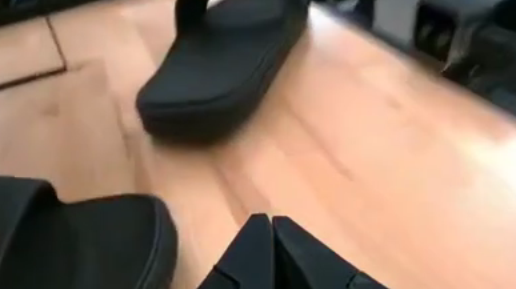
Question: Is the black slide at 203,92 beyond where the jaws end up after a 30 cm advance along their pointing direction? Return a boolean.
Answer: false

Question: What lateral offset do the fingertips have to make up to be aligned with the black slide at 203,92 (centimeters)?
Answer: 3.0 cm to the left

